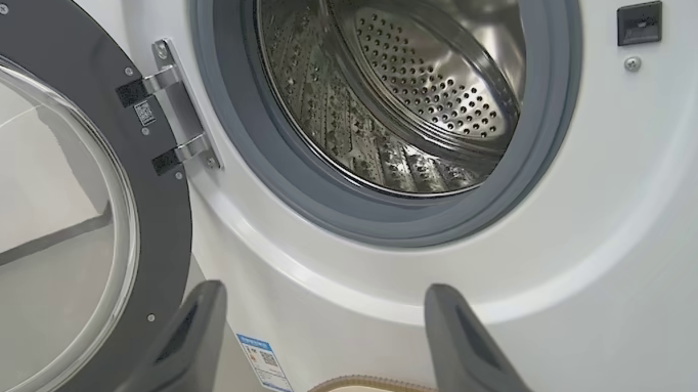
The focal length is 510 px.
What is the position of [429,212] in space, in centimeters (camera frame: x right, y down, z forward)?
(6.7, 1.5, 43.9)

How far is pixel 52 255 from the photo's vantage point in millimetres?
437

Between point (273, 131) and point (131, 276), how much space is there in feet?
0.667

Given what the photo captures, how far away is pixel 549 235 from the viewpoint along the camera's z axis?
14.90 inches

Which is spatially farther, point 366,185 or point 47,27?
point 366,185

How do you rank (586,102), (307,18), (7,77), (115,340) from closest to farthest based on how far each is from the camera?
(586,102), (7,77), (115,340), (307,18)

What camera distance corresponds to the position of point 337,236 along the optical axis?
1.613 ft

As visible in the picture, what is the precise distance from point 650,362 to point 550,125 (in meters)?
0.188

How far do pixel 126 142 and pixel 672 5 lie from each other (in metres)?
0.419

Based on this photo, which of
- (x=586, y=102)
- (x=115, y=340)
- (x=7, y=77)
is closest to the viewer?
(x=586, y=102)

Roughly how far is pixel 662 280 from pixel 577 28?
6.62 inches

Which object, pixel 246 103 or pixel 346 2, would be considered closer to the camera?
pixel 246 103

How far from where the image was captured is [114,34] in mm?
472

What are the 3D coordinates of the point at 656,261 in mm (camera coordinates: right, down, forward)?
(191, 42, 328)

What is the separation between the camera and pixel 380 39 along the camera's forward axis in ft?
2.299

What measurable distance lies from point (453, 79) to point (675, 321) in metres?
0.431

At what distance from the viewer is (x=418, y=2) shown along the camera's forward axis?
0.658 metres

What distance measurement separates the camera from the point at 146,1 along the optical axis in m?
0.452

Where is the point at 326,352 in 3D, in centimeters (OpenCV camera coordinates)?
(-2.8, 18.4, 58.1)

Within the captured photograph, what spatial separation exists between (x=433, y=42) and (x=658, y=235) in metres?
0.432

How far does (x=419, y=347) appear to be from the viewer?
48.8 centimetres

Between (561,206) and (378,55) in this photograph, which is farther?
(378,55)

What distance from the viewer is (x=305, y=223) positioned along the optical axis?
503 millimetres
